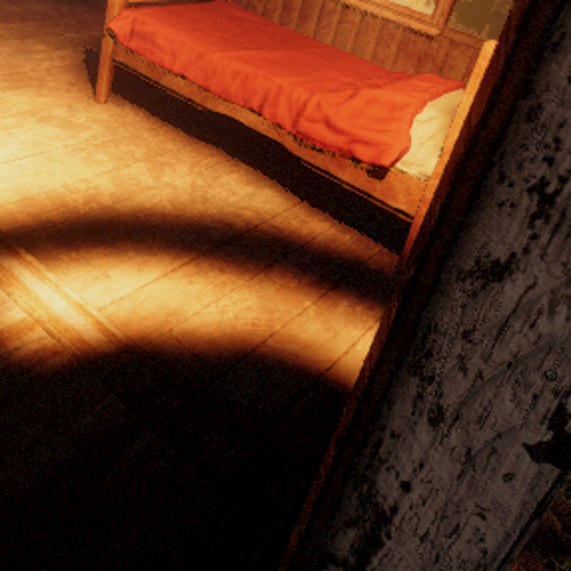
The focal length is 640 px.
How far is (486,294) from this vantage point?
3.07 feet

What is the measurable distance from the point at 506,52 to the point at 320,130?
2.17 metres

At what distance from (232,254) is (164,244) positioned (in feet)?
0.98

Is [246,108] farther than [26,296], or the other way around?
[246,108]

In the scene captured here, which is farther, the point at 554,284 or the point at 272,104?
the point at 272,104

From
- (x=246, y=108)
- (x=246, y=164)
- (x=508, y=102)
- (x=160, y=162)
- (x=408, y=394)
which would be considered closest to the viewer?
(x=508, y=102)

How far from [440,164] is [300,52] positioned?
3.97 ft

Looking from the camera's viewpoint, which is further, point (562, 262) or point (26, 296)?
point (26, 296)

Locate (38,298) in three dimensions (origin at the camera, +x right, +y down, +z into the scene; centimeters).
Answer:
(-87, 3, 224)

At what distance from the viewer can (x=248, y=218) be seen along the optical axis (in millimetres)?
3081

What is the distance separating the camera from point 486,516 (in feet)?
3.57

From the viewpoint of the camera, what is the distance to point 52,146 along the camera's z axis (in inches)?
122

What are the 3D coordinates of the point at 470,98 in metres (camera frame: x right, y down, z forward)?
(0.72, -0.75, 2.48)

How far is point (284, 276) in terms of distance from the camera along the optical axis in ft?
9.15

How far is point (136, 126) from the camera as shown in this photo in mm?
3538

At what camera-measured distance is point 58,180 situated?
114 inches

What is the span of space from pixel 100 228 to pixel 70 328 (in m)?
0.65

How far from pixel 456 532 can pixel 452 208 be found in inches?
21.3

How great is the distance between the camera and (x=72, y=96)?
3.64 meters

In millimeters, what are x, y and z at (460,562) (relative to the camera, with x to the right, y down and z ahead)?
(270, 419, 1152)

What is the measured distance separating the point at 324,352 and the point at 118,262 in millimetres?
876

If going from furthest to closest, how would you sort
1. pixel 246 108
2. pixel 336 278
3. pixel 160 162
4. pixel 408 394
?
pixel 160 162
pixel 246 108
pixel 336 278
pixel 408 394

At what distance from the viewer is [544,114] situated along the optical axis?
2.59 feet
